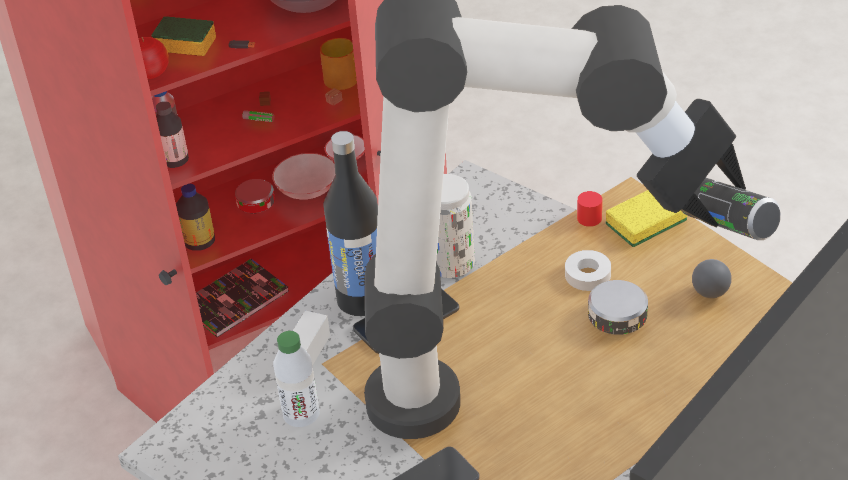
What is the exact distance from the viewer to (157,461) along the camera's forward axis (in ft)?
6.62

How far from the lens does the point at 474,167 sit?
2.44 meters

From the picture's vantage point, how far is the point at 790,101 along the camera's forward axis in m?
3.88

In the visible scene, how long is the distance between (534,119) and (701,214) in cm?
210.0

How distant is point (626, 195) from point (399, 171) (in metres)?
0.71

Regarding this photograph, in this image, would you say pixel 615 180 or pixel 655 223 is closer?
pixel 655 223

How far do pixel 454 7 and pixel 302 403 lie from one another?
2.028 feet

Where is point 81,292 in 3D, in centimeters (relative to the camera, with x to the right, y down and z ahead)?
(-74.2, 11.4, 325.4)

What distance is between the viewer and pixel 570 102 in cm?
393.9

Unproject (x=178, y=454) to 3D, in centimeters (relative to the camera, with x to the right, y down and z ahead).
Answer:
(-33.1, 28.9, 202.5)

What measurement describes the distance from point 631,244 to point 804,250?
4.314 ft

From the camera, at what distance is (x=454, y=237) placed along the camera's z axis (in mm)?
2190

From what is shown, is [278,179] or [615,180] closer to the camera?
[278,179]

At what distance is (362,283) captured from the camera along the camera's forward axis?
85.00 inches

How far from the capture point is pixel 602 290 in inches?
85.03

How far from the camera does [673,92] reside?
1714 millimetres

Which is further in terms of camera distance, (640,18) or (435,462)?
(435,462)
